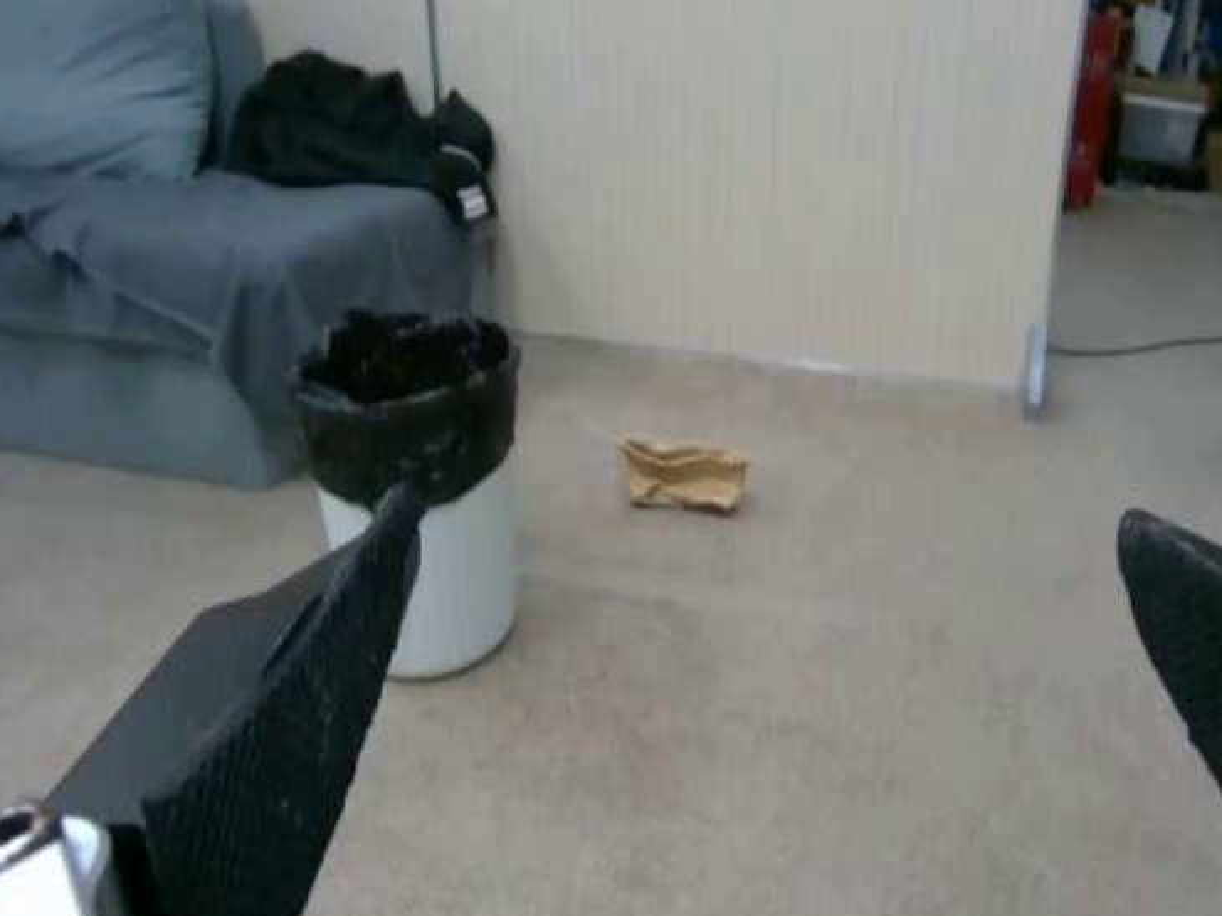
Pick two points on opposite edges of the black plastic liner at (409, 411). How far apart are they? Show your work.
Actual size ≈ 21.2 cm
Edges: (296, 405), (513, 418)
Size in the image = √((513 − 296)² + (418 − 405)²) = 217 px
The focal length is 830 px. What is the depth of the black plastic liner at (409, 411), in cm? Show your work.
Distance = focal length × actual size / size in the image = 830 × 21.2 / 217 = 81.1 cm
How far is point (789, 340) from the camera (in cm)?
179.8
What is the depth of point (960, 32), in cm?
154.8
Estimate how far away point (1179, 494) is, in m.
1.33
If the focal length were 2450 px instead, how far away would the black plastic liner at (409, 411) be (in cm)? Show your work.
Distance = focal length × actual size / size in the image = 2450 × 21.2 / 217 = 239.4 cm
